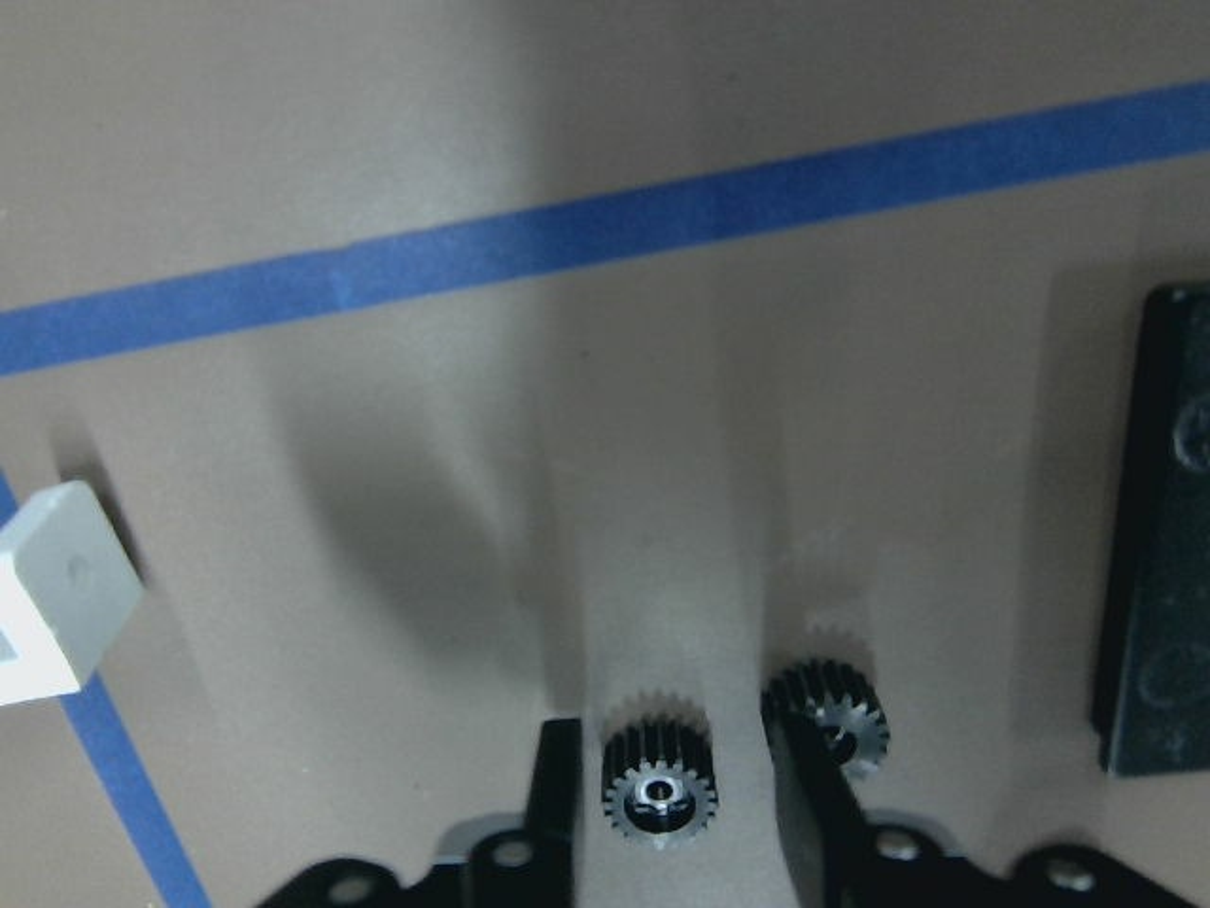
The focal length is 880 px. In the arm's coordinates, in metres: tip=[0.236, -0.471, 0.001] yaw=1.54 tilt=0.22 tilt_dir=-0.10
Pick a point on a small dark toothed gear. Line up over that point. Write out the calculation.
Small dark toothed gear: at (656, 770)
Going straight down, the gripper lands at: (678, 772)
Gap right in the image: about -0.004 m
Gap up in the image: about 0.002 m
Image right, in the arm's axes = (cos(yaw), sin(yaw)) = (cos(1.54), sin(1.54)) = (0.031, 1.000)
Image up, in the arm's axes = (-sin(yaw), cos(yaw)) = (-1.000, 0.031)
Move = gap right * image right + gap up * image up = -0.004 * (0.031, 1.000) + 0.002 * (-1.000, 0.031) = (-0.002, -0.004) m
New position = tip + move = (0.236, -0.471) + (-0.002, -0.004) = (0.234, -0.475) m
Distance to move = sqrt((-0.002)^2 + (-0.004)^2) = 0.004 m
Already lined up (within 0.02 m)? 0.004 < 0.02, so yes
